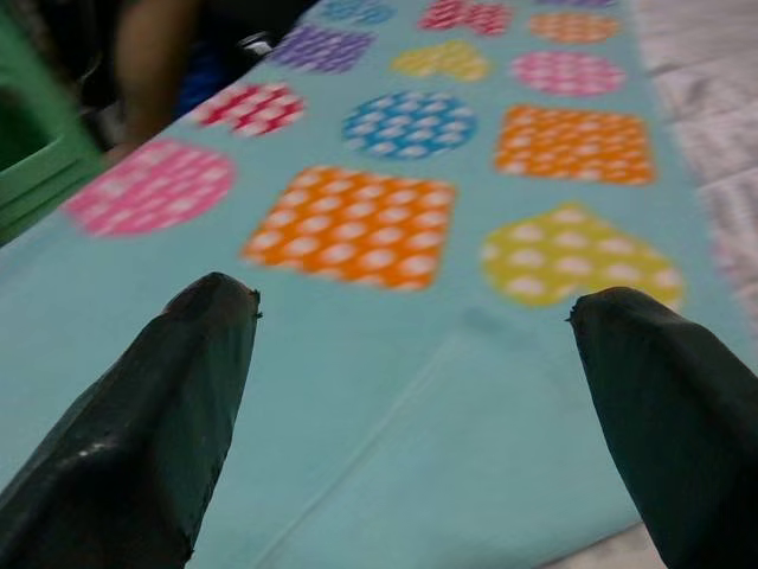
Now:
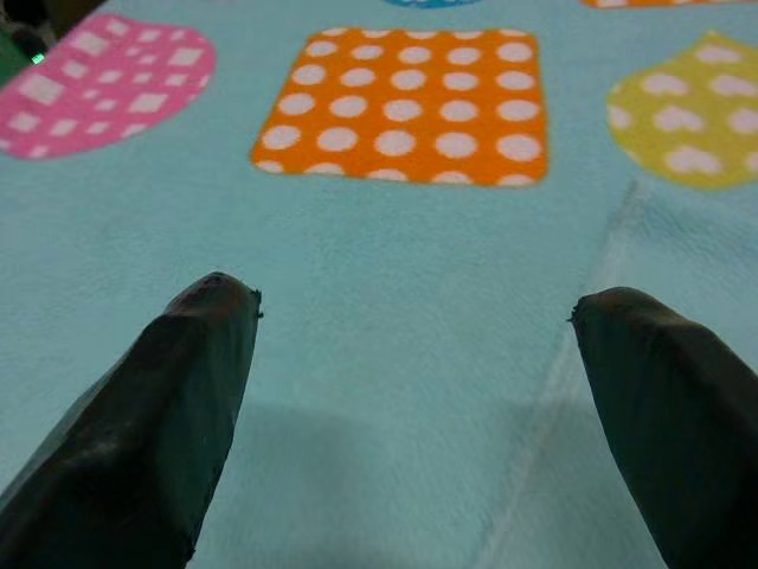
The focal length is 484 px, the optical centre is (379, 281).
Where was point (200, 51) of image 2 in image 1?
[225, 171]
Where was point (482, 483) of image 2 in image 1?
[333, 460]
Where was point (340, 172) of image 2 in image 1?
[300, 268]
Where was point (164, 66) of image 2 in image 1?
[198, 180]
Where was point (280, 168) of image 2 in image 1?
[261, 261]
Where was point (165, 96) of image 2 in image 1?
[195, 201]
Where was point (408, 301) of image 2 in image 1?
[319, 354]
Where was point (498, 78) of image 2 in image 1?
[421, 215]
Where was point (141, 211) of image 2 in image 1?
[165, 279]
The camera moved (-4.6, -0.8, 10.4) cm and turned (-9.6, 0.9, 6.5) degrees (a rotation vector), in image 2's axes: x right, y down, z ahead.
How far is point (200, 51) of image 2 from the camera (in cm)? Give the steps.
Match in image 1: (225, 171)
Lens distortion: small
With the camera's turn undone = (225, 171) rotated by (9.6, -0.9, -6.5) degrees = (191, 101)
Parallax in y = 101 - 51 = 50 px
Pixels from centre = 101 - 281 = -180 px
Depth = (focal length × move down - pixels from centre × move ahead) / parallax = (484 × (-0.8) - (-180) × 10.4) / 50 = (-387.2 - (-1872)) / 50 = 1484.8 / 50 = 29.7 cm
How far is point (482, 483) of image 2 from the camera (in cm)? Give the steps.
Match in image 1: (333, 460)
Lens distortion: small
With the camera's turn undone = (333, 460) rotated by (9.6, -0.9, -6.5) degrees = (343, 377)
Parallax in x = 343 - 482 = -139 px
Pixels from centre = 343 - 379 = -36 px
Depth = (focal length × move right - pixels from centre × move ahead) / parallax = (484 × (-4.6) - (-36) × 10.4) / (-139) = (-2226.4 - (-374.4)) / (-139) = -1852 / (-139) = 13.3 cm
